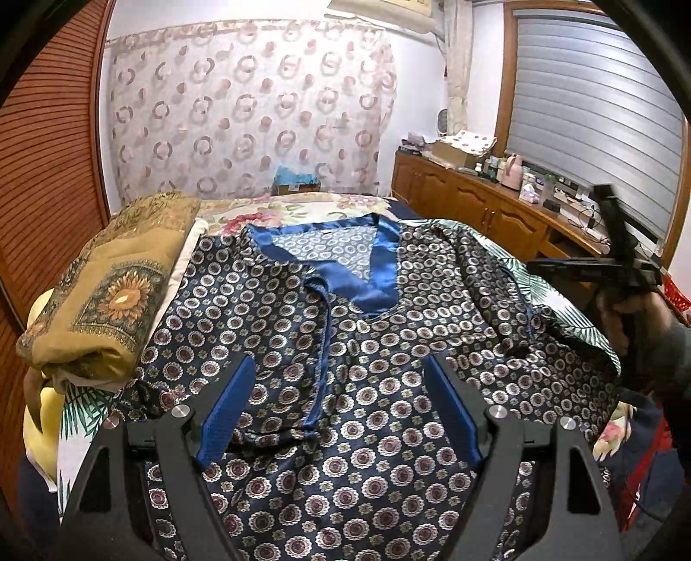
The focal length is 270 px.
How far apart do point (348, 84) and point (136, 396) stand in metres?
2.232

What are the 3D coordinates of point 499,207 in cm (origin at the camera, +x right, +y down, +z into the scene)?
(91.1, -46.8, 126.8)

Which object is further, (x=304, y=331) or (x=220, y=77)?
(x=220, y=77)

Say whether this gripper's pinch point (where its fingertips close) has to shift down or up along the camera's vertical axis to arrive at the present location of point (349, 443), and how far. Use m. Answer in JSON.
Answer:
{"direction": "down", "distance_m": 0.072}

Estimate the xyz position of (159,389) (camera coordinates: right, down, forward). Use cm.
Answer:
(-12.9, 7.2, 15.0)

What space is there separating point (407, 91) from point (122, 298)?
245.8cm

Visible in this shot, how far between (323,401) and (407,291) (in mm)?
174

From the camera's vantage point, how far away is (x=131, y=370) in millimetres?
156

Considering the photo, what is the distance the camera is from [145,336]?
184 millimetres

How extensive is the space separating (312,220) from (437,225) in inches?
28.69

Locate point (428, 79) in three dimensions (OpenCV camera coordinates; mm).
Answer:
(786, -1861, 1716)

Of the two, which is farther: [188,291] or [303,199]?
[303,199]

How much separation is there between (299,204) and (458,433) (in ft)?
4.404

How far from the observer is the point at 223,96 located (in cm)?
140.0

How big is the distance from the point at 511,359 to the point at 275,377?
0.752 ft

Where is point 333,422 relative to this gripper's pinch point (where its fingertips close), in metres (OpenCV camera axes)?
(-0.004, 0.061, 0.046)

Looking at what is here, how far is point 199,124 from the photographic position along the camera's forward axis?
145.5cm

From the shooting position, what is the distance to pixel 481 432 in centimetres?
6.3

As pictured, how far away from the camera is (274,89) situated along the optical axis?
4.923ft

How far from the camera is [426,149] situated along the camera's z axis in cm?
180.3

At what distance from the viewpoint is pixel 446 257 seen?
0.388 meters

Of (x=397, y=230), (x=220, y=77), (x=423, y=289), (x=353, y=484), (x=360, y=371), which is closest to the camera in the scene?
(x=353, y=484)

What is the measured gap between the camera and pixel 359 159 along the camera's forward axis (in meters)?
2.013

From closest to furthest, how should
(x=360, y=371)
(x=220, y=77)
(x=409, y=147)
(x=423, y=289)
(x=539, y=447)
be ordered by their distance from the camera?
(x=539, y=447) < (x=360, y=371) < (x=423, y=289) < (x=220, y=77) < (x=409, y=147)

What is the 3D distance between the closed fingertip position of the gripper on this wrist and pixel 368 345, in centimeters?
11.2

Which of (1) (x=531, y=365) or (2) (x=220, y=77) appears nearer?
(1) (x=531, y=365)

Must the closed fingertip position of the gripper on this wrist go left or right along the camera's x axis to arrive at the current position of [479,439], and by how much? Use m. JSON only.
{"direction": "right", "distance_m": 0.041}
